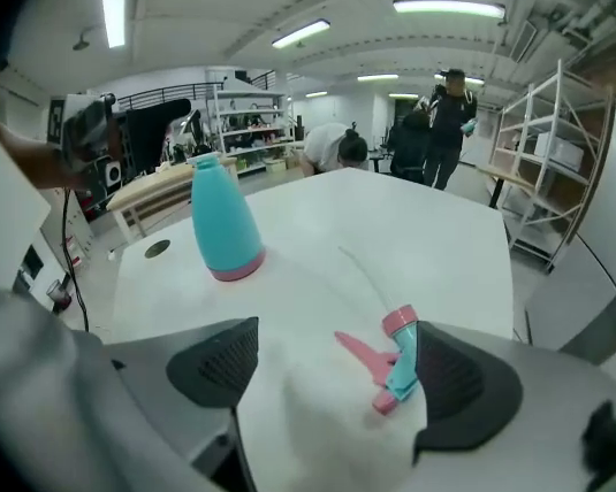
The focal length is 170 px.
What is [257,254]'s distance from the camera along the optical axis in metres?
0.245

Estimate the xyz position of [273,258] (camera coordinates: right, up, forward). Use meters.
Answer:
(-0.052, -0.018, 0.262)

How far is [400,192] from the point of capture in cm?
42.3

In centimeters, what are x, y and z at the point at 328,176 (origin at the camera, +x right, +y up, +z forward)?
(6.8, 24.2, 57.4)

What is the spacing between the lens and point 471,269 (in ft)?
0.589

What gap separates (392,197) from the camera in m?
0.397

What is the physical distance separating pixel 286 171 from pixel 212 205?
4064 millimetres

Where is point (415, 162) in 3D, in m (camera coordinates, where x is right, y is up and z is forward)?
(1.000, 0.802, 1.356)

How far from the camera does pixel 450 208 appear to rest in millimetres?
330

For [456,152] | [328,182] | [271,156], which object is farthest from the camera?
[271,156]

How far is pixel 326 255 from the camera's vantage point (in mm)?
251

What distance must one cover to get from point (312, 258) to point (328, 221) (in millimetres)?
105

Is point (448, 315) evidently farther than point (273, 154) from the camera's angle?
No

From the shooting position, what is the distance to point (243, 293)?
0.215 meters

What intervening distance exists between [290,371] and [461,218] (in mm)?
417

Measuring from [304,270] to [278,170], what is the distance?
13.800 ft

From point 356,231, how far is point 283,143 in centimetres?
455.0

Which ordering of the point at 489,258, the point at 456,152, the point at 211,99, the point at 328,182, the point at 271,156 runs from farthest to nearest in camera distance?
the point at 271,156
the point at 211,99
the point at 456,152
the point at 328,182
the point at 489,258

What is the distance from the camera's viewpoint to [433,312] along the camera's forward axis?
14.9 centimetres

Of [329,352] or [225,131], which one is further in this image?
[225,131]

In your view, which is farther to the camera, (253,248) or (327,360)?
(253,248)

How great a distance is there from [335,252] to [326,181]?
1.159ft

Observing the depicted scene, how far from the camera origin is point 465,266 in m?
0.188
